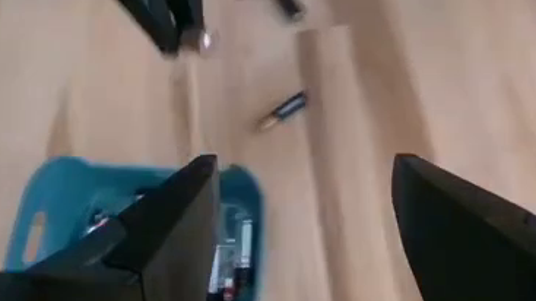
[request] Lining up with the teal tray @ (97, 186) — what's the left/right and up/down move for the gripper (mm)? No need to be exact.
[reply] The sideways and vertical offset from the gripper's axis to the teal tray @ (97, 186) is 134 mm to the left and 127 mm down.
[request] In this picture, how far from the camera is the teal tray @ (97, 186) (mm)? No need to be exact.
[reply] From the lens, the teal tray @ (97, 186) is about 343 mm away.
